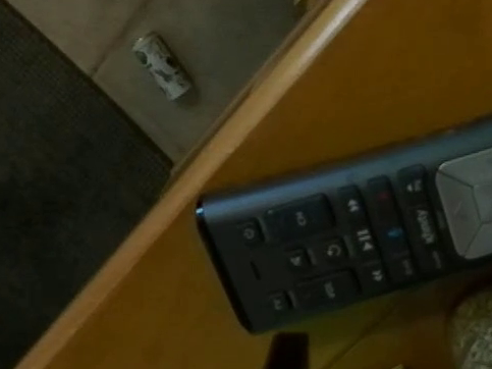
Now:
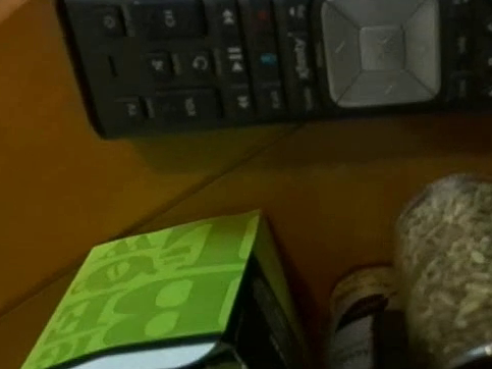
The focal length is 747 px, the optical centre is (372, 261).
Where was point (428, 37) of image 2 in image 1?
out of view
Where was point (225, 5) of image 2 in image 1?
[349, 196]
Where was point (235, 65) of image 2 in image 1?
[366, 245]
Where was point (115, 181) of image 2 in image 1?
hidden
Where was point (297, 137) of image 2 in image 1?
[425, 289]
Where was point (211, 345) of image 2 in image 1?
out of view
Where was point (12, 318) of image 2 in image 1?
out of view
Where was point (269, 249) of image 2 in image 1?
out of view
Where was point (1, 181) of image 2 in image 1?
out of view
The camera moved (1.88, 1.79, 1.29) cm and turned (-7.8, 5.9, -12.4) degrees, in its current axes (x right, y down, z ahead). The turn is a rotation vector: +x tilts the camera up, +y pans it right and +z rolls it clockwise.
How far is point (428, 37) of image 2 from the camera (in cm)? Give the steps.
In image 1: out of view, so can't triangulate
Depth by eye ≈ 21.7 cm
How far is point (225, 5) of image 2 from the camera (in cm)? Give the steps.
In image 1: (349, 196)
Lens distortion: small
Without the rotation = (349, 196) rotated by (7.8, -5.9, 12.4) degrees = (297, 79)
Parallax in y = 79 - 5 = 74 px
Pixels from centre = 79 - 261 = -182 px
Depth = (focal length × move down - pixels from centre × move ahead) / parallax = (747 × 1.79 - (-182) × 1.29) / 74 = (1337.13 - (-234.78)) / 74 = 1571.91 / 74 = 21.2 cm
